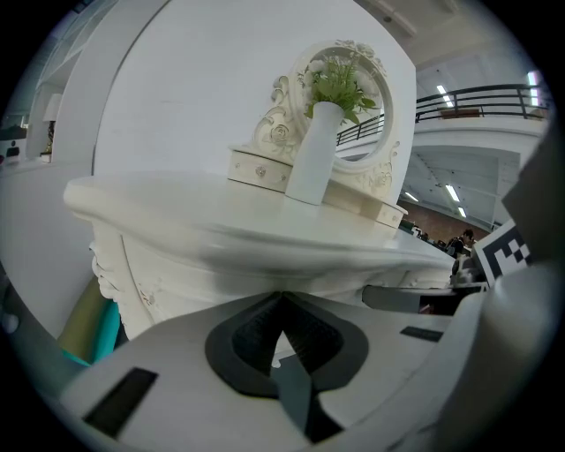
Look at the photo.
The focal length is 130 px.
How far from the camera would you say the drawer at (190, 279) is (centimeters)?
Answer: 8.9 centimeters.
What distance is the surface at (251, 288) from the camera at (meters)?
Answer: 0.101 meters.
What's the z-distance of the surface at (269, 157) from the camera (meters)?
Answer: 0.317 meters.
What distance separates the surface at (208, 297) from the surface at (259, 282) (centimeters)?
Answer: 4.6 centimeters.
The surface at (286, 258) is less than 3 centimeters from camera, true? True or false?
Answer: False.
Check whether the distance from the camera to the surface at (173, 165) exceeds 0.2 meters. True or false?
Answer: True.
